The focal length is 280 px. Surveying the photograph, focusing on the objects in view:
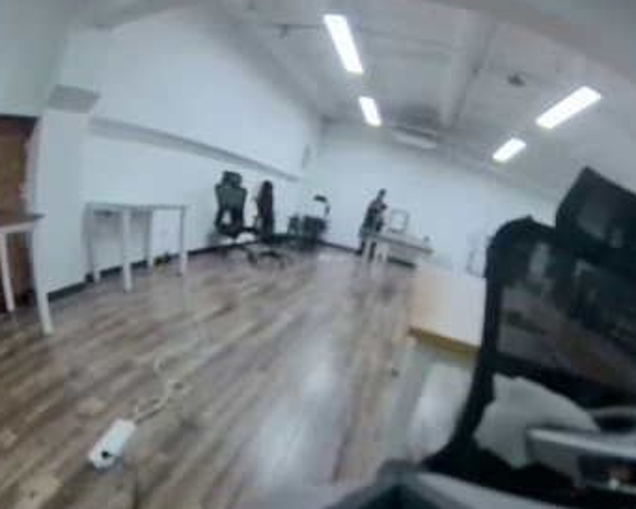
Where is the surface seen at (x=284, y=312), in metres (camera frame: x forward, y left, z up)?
(2.424, 0.297, -0.484)

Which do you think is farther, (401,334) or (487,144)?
(487,144)

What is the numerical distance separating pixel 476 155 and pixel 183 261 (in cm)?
524.1

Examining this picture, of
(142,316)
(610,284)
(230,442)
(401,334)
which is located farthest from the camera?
(401,334)

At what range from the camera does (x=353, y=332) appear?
2.194 meters

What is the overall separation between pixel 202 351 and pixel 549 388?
1.753 meters

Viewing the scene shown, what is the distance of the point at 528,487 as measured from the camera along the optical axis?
0.978 feet

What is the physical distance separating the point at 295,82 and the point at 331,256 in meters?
3.104

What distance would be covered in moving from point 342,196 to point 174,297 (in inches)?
165.91

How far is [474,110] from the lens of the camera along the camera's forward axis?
422.6cm

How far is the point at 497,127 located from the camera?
4.385 meters

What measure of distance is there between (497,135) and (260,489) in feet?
19.965

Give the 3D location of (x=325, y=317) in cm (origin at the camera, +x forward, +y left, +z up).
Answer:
(243.3, -5.4, -54.6)

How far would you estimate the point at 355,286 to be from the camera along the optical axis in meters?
3.588

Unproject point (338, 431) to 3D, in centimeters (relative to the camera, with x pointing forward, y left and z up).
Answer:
(109.2, -5.9, -78.4)

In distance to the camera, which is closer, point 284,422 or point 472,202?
point 284,422

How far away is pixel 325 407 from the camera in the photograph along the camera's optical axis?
125.3cm

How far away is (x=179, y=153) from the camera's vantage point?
3.297 metres

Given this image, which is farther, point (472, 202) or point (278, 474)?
point (472, 202)

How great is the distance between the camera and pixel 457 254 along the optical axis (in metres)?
5.132

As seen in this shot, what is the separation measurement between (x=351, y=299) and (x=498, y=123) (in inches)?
159.92

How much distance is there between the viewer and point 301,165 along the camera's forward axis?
5885mm

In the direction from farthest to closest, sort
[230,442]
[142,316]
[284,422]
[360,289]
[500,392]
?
[360,289]
[142,316]
[284,422]
[230,442]
[500,392]
